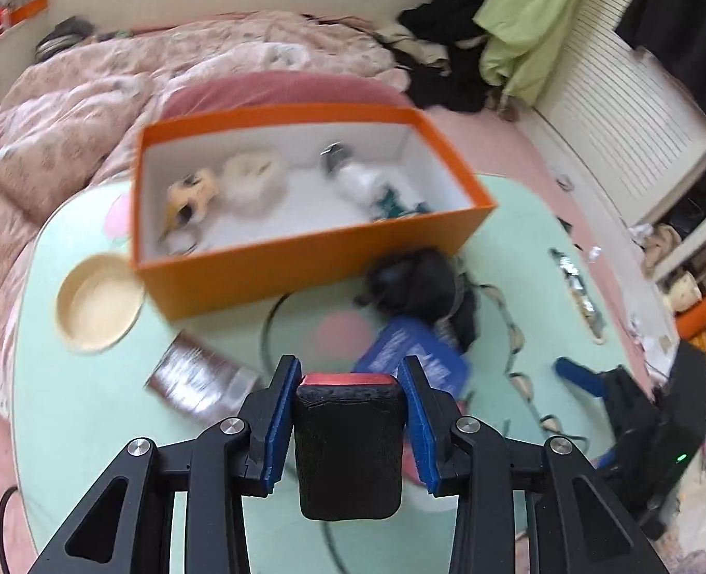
Operator: is the wooden bowl @ (x=97, y=303) further away than 7 centimetres from cam
Robot: yep
Operator: Quick check: how far is the wooden bowl @ (x=97, y=303) from the brown packet @ (x=198, y=378)? No need to be exact. Say it as you would aloud.
Robot: eleven centimetres
Operator: Is the orange box @ (x=297, y=269) in excess of 30 centimetres from the lens?
Robot: nope
Operator: What's the camera depth reading for the point at (x=100, y=163)? No need to be exact. Say it as you would aloud.
Robot: thirty-six centimetres
Operator: The point at (x=112, y=153) — depth? No need to be exact. Say it as you would aloud.
Robot: thirty-seven centimetres
Operator: what depth is the black case @ (x=349, y=450) at
No need to be exact. Say it as you would aloud.
Robot: ten centimetres
Operator: At what distance from the camera does the point at (x=75, y=313) appear? No need to be exact. Say it as you would aloud.
Robot: seventeen centimetres
